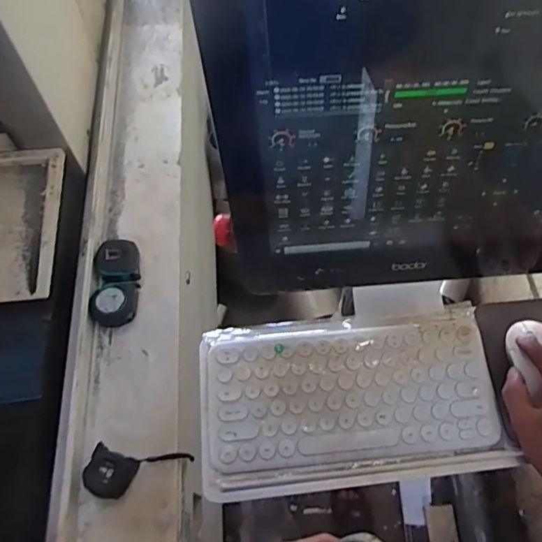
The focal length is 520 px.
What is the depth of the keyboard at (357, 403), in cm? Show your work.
Endpoints: (201, 422), (493, 386)
Physical size ~ 29.7 cm
Size in pixels = sqrt((493 - 201)**2 + (422 - 386)**2) = 294 px
Depth = focal length * physical size / size in pixels = 520 * 29.7 / 294 = 52.5 cm
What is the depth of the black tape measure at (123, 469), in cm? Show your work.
Endpoints: (94, 447), (194, 460)
Physical size ~ 14.9 cm
Size in pixels = sqrt((194 - 94)**2 + (460 - 447)**2) = 101 px
Depth = focal length * physical size / size in pixels = 520 * 14.9 / 101 = 76.7 cm
